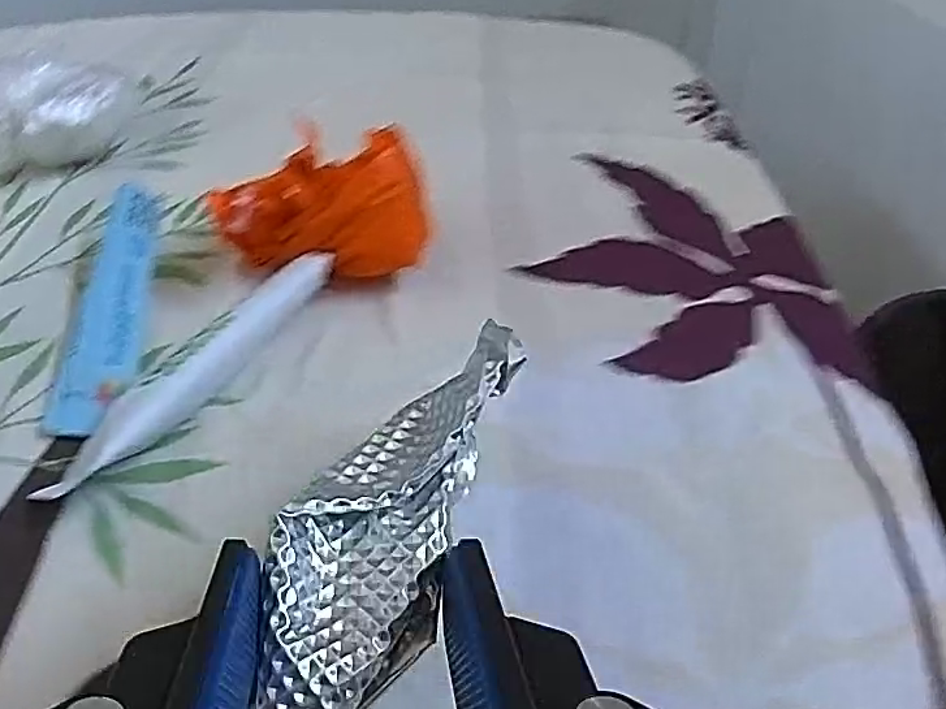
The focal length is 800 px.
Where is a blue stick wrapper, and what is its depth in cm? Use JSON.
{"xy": [108, 315], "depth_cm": 20.4}
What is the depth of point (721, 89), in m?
0.747
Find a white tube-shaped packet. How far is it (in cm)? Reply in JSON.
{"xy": [210, 374], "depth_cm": 18.1}
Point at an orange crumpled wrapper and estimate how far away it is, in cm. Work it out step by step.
Pixel: (333, 211)
Edge pixels: (203, 201), (428, 207)
Span in the image = √((428 - 203)² + (207 - 201)²) = 225 px
Physical span ≈ 6.2 cm
Distance = focal length · physical span / span in the image = 800 · 6.2 / 225 = 22.0 cm
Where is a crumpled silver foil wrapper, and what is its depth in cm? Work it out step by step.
Pixel: (372, 531)
Edge pixels: (280, 512), (438, 565)
Span in the image = √((438 - 280)² + (565 - 512)²) = 167 px
Physical span ≈ 2.6 cm
Distance = focal length · physical span / span in the image = 800 · 2.6 / 167 = 12.5 cm
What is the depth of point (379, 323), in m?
0.213
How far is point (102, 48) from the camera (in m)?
0.383
